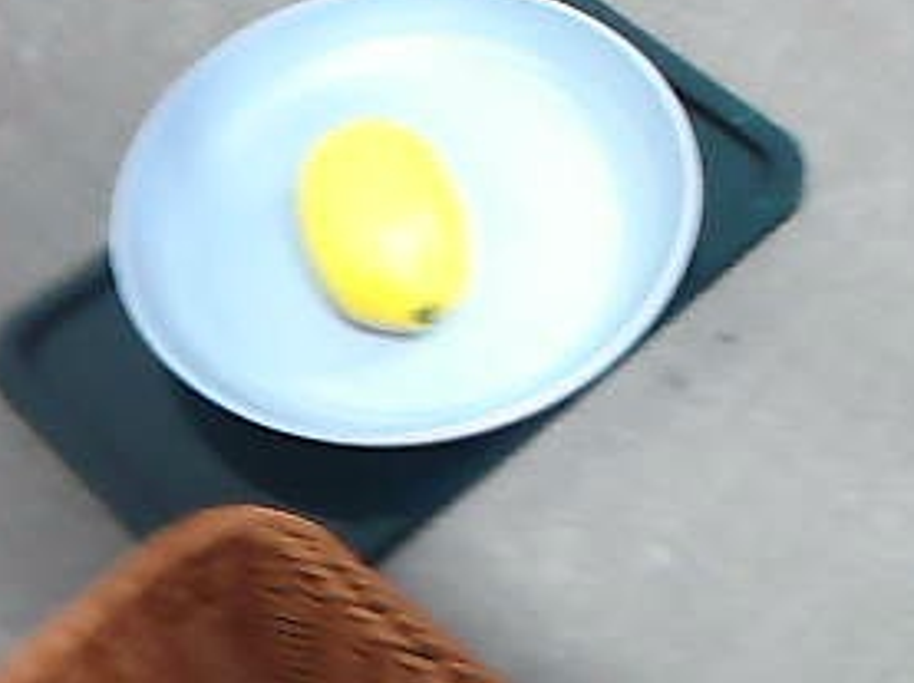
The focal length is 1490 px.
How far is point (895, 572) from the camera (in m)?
0.47
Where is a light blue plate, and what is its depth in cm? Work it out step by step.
Position in the image: (572, 150)
Edge pixels: (113, 212), (697, 212)
Span in the image = 697 − 113 = 584 px
Real span ≈ 20.3 cm
Depth = focal length × real span ÷ span in the image = 1490 × 20.3 ÷ 584 = 51.8 cm
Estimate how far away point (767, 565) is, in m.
0.47
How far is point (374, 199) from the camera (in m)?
0.48
